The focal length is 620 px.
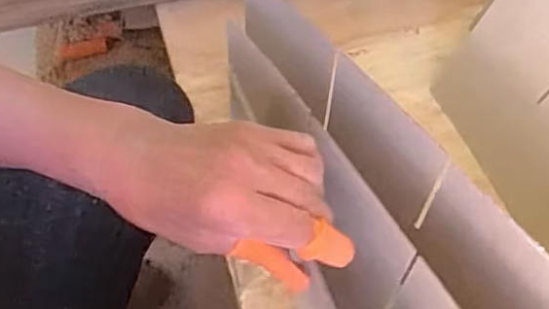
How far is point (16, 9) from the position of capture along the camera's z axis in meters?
0.643

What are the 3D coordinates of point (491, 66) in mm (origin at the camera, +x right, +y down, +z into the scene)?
(209, -85, 577)

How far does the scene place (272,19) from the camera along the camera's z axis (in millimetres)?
466

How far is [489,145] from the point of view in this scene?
1.954 feet

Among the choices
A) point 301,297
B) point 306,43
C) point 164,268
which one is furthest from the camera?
point 164,268

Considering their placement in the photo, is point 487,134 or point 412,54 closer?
point 487,134

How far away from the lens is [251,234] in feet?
1.047

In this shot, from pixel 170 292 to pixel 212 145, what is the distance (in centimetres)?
60.6

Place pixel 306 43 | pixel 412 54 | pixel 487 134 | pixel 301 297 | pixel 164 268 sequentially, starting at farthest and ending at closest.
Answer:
pixel 164 268, pixel 412 54, pixel 487 134, pixel 301 297, pixel 306 43

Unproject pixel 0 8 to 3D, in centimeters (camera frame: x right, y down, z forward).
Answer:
(-27.1, -14.8, 63.6)

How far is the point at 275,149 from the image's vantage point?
34.3 cm

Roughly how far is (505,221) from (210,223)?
17.7 cm

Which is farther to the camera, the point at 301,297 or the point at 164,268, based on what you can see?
the point at 164,268

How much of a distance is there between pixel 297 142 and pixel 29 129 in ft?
0.479

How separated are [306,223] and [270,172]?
0.033 m

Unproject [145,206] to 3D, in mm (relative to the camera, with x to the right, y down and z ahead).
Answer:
(-66, 26, 334)

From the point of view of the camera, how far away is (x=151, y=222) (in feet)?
1.121

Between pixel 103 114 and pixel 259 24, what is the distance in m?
0.155

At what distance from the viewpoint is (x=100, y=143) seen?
342 millimetres

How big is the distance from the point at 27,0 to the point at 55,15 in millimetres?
34

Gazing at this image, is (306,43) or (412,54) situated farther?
(412,54)

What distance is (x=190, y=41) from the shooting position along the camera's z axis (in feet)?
2.250

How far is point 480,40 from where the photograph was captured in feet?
1.907
